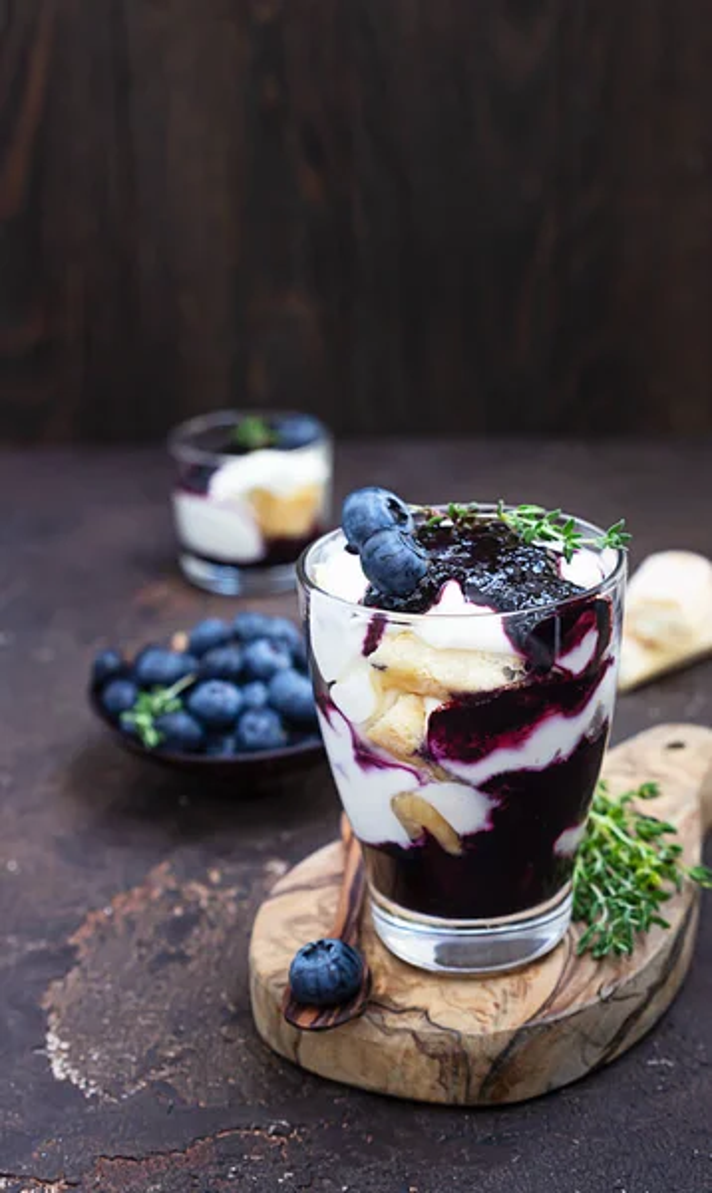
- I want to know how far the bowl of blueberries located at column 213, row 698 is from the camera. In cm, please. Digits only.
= 64.5
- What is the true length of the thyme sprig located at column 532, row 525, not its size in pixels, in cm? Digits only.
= 4.8
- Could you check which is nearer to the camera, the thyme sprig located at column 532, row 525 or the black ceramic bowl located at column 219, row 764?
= thyme sprig
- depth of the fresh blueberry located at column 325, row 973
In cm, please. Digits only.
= 52.2
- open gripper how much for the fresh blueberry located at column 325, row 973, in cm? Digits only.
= 1.5
